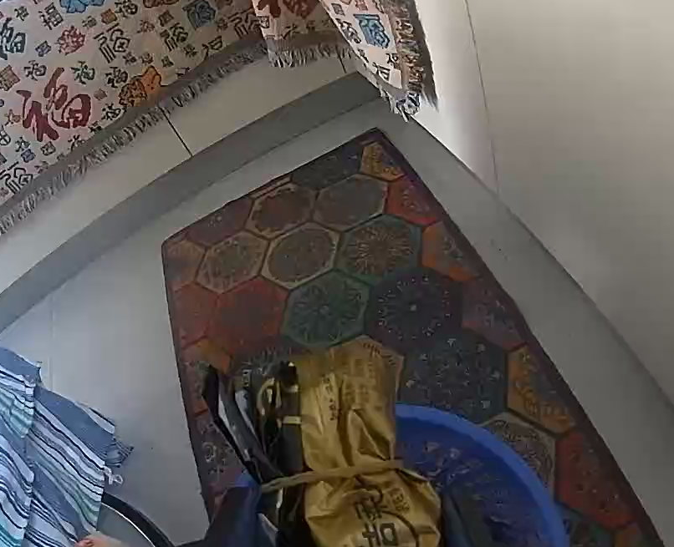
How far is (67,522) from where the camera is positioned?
0.39 meters

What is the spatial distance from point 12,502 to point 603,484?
0.56m

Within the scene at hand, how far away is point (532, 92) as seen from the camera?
0.41m

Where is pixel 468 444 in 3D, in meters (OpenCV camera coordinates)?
(0.086, 0.110, 0.312)

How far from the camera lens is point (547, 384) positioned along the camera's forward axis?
1.794 ft

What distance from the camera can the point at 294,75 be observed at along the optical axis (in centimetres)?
88.6

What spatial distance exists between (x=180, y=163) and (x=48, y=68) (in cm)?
31.7

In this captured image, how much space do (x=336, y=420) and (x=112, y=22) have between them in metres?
0.80

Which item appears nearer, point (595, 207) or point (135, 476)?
point (595, 207)

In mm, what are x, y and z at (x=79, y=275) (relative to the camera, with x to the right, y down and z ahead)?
(-546, -14, 994)

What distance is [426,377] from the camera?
603 mm

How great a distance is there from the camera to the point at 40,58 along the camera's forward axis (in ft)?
2.16

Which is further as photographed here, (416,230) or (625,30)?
(416,230)

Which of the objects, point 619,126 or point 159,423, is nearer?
point 619,126

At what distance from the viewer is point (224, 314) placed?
2.588ft

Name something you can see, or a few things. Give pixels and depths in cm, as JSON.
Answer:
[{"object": "patterned blanket", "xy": [38, 63], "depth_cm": 66.0}, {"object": "gold packet", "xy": [364, 479], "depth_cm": 9.5}]

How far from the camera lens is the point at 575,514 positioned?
447mm

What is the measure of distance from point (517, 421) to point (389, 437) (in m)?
0.49
